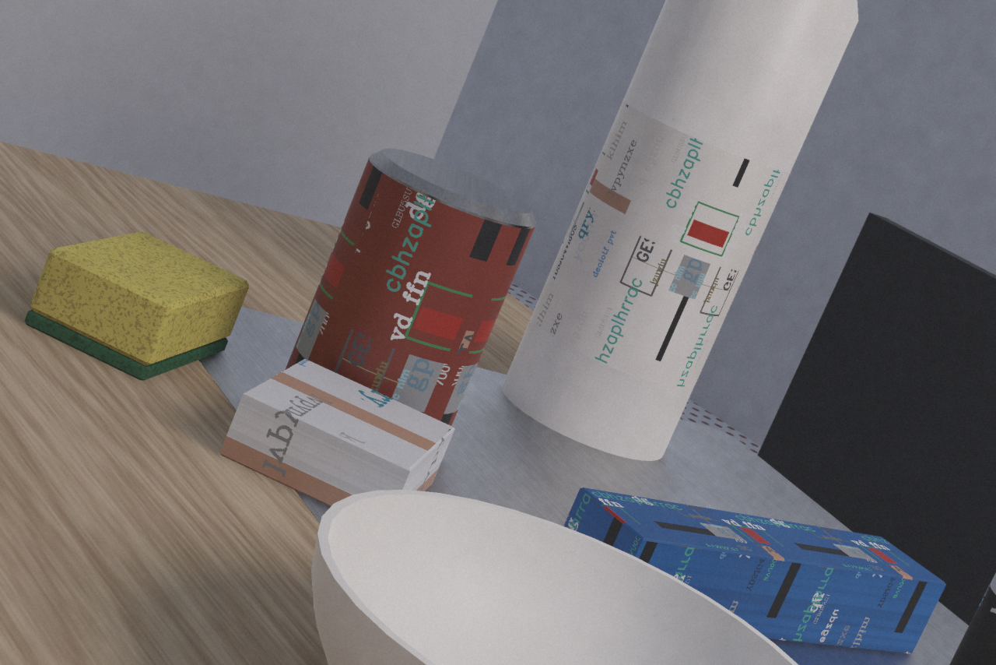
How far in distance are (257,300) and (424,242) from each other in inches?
7.54

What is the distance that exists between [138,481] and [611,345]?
1.032ft

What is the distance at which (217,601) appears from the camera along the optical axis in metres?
0.568

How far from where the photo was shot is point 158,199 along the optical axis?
1030mm

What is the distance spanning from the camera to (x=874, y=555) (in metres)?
0.780

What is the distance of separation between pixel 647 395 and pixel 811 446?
1.802ft

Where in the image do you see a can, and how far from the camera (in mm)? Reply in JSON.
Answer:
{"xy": [415, 281], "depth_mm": 747}

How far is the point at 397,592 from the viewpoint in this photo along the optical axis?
56.6 centimetres

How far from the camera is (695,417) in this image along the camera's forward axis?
507.9 centimetres

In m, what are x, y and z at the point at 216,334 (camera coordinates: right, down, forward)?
(-0.118, 0.001, 0.790)

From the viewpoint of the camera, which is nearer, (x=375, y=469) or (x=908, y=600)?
(x=375, y=469)

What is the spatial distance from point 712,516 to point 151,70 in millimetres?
544

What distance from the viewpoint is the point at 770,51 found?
858 mm

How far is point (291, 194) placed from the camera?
1.224 metres

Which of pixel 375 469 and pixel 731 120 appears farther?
pixel 731 120

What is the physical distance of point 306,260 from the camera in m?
1.034

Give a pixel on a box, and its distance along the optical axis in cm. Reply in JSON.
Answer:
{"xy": [334, 436], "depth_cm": 67.8}

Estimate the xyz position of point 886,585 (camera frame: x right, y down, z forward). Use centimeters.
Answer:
(15.8, 10.3, 76.4)

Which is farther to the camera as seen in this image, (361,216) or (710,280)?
(710,280)
